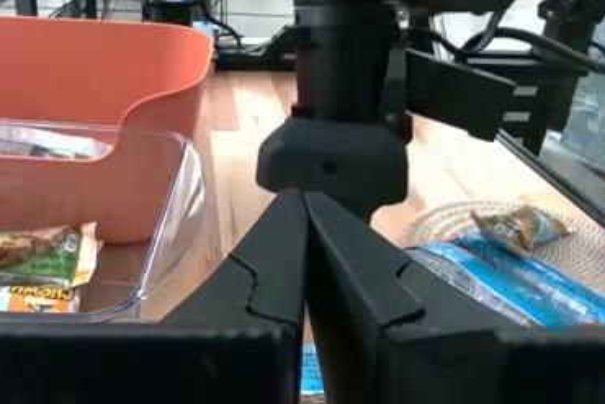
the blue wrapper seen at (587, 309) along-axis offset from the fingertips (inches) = 5.8
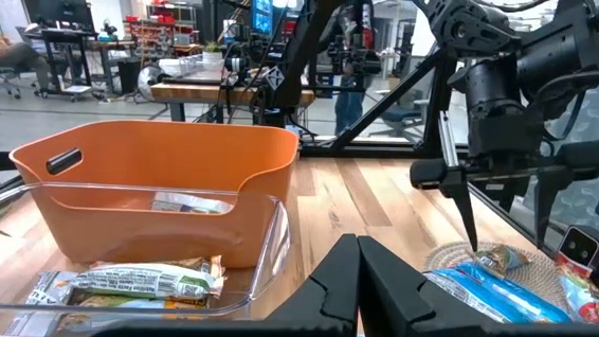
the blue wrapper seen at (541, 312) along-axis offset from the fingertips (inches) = 5.8
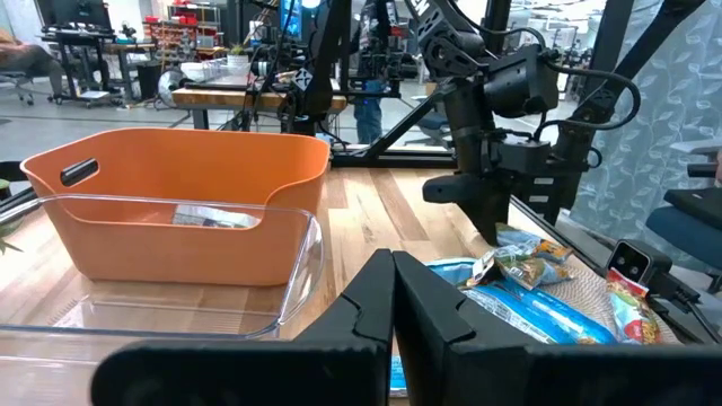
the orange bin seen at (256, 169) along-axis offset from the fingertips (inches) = 15.7
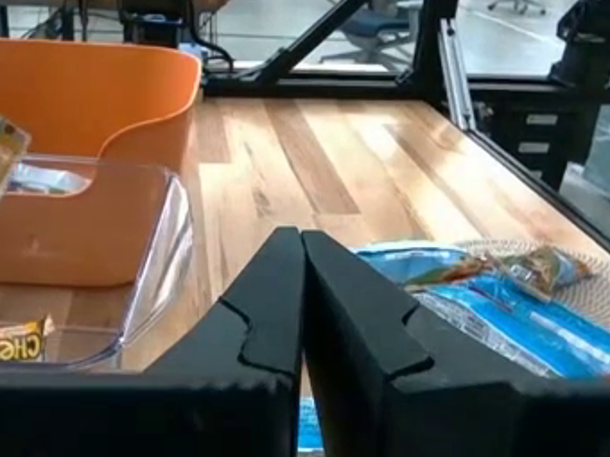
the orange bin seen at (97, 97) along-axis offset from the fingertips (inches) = 15.7
